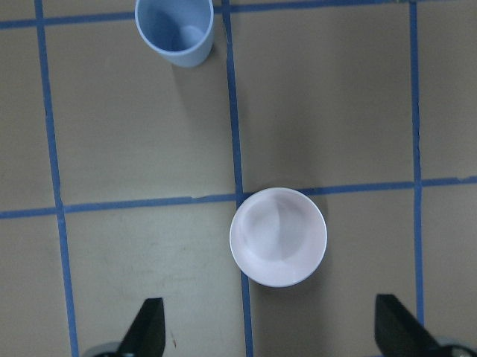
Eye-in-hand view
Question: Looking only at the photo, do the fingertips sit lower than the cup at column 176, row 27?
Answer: Yes.

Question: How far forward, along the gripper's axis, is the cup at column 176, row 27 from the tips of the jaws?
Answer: Roughly 30.7 centimetres ahead of the tips.

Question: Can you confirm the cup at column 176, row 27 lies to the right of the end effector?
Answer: No.

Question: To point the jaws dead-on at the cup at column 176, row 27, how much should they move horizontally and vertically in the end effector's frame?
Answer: Go 9.7 centimetres to the left and 21.9 centimetres up.

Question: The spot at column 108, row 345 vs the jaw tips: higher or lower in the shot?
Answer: The spot at column 108, row 345 is lower in the shot.

